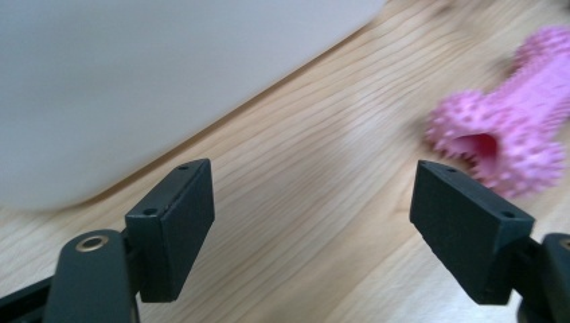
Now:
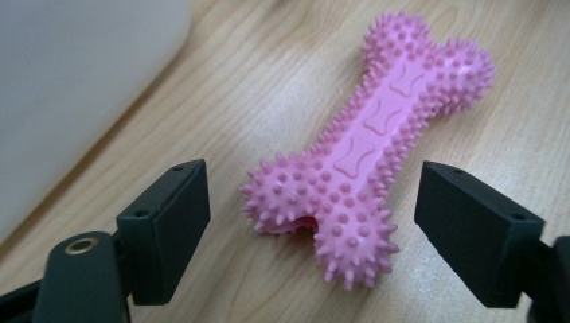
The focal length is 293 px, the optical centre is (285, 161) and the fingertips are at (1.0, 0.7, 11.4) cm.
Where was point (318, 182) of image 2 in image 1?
[501, 112]
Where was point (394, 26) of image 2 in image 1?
[558, 33]
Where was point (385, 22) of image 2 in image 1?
[547, 31]
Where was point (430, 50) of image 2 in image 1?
out of view
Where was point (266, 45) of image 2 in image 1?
[429, 36]
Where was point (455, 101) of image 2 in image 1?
out of view
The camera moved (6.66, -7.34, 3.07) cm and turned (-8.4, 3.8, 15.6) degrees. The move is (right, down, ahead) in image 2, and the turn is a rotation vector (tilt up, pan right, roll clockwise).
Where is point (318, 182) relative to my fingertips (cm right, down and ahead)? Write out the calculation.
In image 1: (501, 112)
Lens distortion: small
Without the rotation = (501, 112) rotated by (8.4, -3.8, -15.6) degrees = (456, 15)
Shift in y = 15 - 182 = -167 px
Pixels from centre = 15 - 161 = -146 px
Depth = (focal length × move down - pixels from centre × move ahead) / shift = (293 × (-7.34) - (-146) × 3.07) / (-167) = (-2150.62 - (-448.22)) / (-167) = -1702.4 / (-167) = 10.2 cm
Right of the camera = (x - centre x) × depth / focal length = (318 - 285) × 10.2 / 293 = 1.1 cm
Down from the camera = (y - centre y) × depth / focal length = (182 - 161) × 10.2 / 293 = 0.7 cm
From the fingertips = (right, down, depth) - fingertips = (1.1, 0.7, 10.2) - (1.0, 0.7, 11.4) = (0.1, 0.0, -1.2) cm
Between the fingers? yes
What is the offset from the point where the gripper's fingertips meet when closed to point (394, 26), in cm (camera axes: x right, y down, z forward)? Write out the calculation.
In image 1: (558, 33)
Lens distortion: small
Without the rotation = (558, 33) rotated by (8.4, -3.8, -15.6) degrees = (497, -84)
Shift in y = -84 - 26 = -110 px
Pixels from centre = -84 - 161 = -245 px
Depth = (focal length × move down - pixels from centre × move ahead) / shift = (293 × (-7.34) - (-245) × 3.07) / (-110) = (-2150.62 - (-752.15)) / (-110) = -1398.47 / (-110) = 12.7 cm
Right of the camera = (x - centre x) × depth / focal length = (394 - 285) × 12.7 / 293 = 4.7 cm
Down from the camera = (y - centre y) × depth / focal length = (26 - 161) × 12.7 / 293 = -5.9 cm
From the fingertips = (right, down, depth) - fingertips = (4.7, -5.9, 12.7) - (1.0, 0.7, 11.4) = (3.7, -6.6, 1.3) cm
Between the fingers? no
